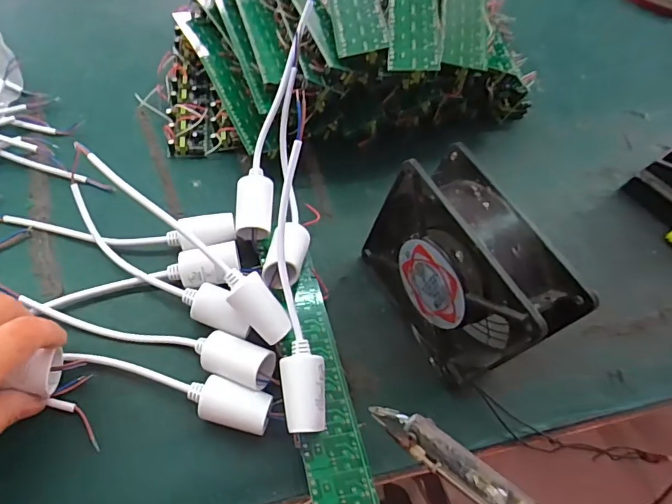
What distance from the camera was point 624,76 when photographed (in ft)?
1.851

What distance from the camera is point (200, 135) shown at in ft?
1.347

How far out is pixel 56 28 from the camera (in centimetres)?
45.6

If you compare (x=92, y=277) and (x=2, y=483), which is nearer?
(x=2, y=483)

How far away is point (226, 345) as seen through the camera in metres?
0.300

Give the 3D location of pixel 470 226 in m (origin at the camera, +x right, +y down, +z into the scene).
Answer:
(0.070, -0.014, 0.269)

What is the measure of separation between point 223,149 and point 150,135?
0.232 ft

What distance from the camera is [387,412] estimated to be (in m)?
0.264

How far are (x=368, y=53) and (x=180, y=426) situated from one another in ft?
0.970

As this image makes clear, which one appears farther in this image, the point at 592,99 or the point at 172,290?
the point at 592,99

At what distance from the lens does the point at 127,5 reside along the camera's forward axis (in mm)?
495

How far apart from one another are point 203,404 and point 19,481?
4.80 inches

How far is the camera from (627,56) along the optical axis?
0.589 m

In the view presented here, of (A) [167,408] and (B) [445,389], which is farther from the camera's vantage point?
(B) [445,389]

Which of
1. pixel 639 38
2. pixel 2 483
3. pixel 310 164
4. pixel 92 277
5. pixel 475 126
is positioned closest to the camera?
pixel 2 483

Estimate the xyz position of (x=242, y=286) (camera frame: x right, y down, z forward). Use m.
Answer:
(-0.062, 0.022, 0.293)

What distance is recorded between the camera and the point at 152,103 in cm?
41.5

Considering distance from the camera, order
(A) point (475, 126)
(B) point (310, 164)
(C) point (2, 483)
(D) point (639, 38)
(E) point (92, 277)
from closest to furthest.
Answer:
1. (C) point (2, 483)
2. (E) point (92, 277)
3. (B) point (310, 164)
4. (A) point (475, 126)
5. (D) point (639, 38)

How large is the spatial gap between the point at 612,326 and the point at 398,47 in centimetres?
27.1

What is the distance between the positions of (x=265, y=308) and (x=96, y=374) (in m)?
0.125

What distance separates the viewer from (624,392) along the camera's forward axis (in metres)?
0.372

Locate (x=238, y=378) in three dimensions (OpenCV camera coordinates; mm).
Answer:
(-63, 80, 288)

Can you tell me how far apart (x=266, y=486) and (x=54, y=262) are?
8.82 inches
